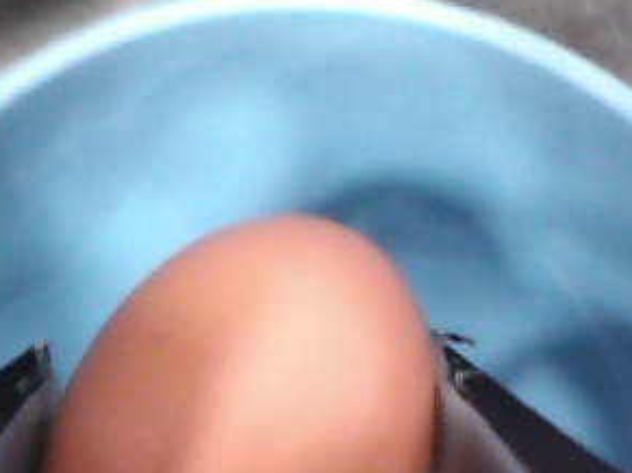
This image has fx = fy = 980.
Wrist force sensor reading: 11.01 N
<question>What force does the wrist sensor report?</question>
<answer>11.01 N</answer>
<question>Determine whether the egg at column 239, row 441 is located at a distance greater than 2.4 inches from the camera. (yes/no)</question>
<answer>yes</answer>
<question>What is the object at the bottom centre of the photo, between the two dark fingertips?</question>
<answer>It is a brown egg.</answer>
<question>Quick one: depth of the spot at pixel column 187, row 320?</question>
<answer>about 4.3 inches</answer>
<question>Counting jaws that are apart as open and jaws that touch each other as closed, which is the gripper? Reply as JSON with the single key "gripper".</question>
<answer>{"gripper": "open"}</answer>
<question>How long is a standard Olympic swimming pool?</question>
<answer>50 metres</answer>
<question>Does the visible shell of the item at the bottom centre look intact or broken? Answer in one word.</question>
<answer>Intact</answer>
<question>From this vantage point, how far off is the spot at pixel column 146, row 378?</question>
<answer>about 4.1 inches</answer>
